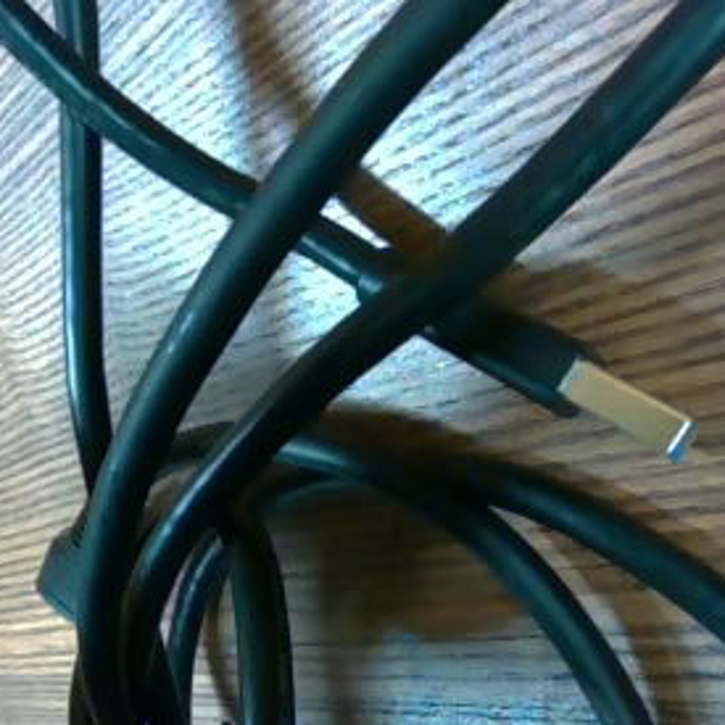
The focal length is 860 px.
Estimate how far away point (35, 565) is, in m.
0.195
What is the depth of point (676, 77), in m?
0.073
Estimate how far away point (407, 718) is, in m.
0.133
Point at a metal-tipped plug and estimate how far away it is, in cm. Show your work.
Pixel: (589, 386)
Edges: (568, 374), (689, 444)
Size in pixels = √((689 − 568)² + (444 − 374)²) = 140 px
True size ≈ 1.5 cm
Distance = focal length × true size / size in pixels = 860 × 1.5 / 140 = 9.2 cm
